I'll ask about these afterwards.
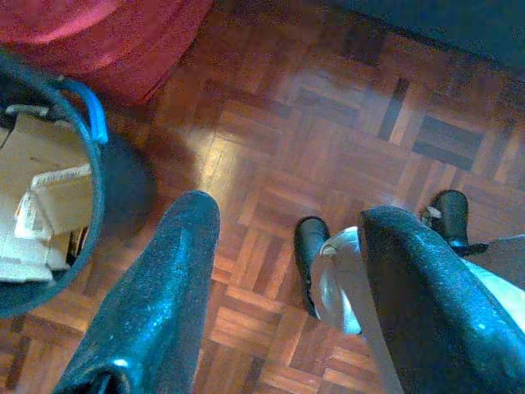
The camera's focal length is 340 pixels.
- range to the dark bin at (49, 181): 46 centimeters
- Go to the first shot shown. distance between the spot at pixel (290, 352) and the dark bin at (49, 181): 52 centimeters
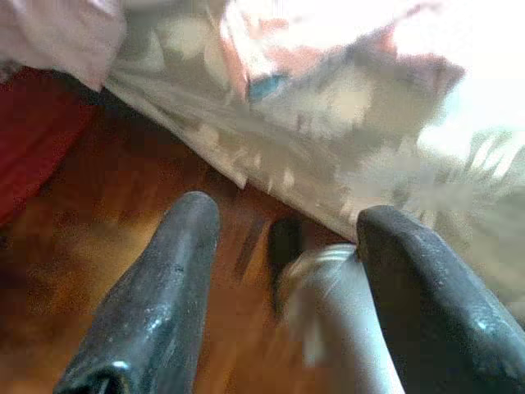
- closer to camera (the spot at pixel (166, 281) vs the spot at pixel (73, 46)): the spot at pixel (166, 281)
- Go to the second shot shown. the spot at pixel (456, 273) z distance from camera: 6 centimeters
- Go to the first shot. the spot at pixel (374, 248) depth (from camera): 9 centimeters
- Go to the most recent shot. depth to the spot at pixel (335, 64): 24 centimeters
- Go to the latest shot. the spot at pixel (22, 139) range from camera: 52 centimeters
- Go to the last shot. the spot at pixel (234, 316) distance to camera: 64 centimeters
